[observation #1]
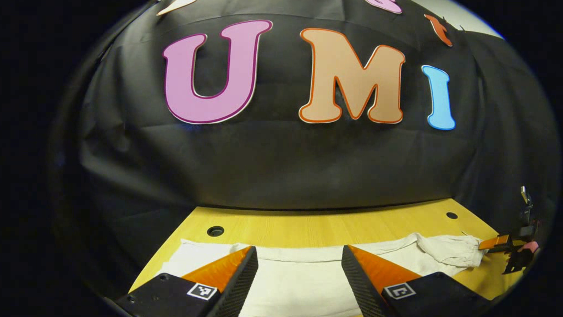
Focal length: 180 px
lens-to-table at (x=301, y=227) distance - 46.4 cm.
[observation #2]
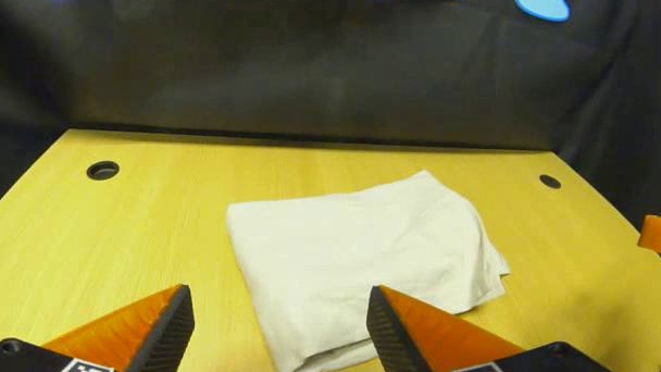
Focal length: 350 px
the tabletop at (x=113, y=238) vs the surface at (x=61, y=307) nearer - The surface at (x=61, y=307).
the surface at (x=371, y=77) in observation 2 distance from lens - 49.5 cm.
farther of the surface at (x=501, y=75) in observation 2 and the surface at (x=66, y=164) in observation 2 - The surface at (x=501, y=75) in observation 2.
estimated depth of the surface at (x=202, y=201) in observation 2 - 43.4 cm.
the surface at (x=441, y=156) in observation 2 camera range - 62.6 cm.
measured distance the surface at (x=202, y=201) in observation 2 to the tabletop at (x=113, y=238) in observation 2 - 13.2 cm.
